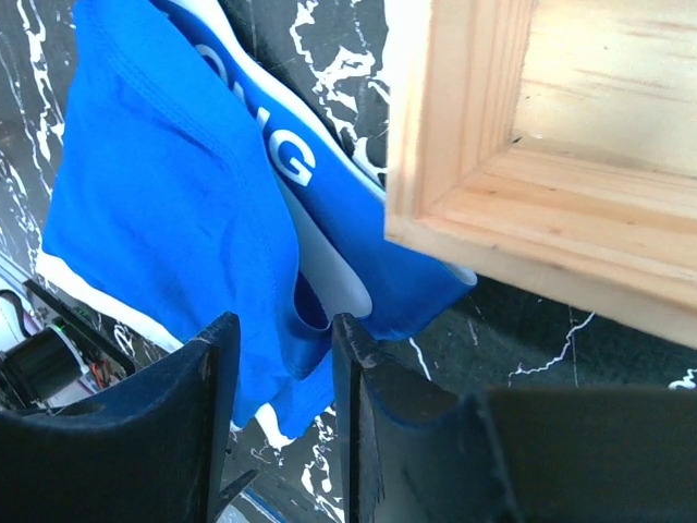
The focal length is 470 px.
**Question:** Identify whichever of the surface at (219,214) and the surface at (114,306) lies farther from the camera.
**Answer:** The surface at (114,306)

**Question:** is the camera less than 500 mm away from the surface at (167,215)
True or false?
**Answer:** True

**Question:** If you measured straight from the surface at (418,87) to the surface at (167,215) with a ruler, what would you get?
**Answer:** Approx. 157 mm

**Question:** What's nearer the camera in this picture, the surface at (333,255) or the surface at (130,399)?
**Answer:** The surface at (130,399)

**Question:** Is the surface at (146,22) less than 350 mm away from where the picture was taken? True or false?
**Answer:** True

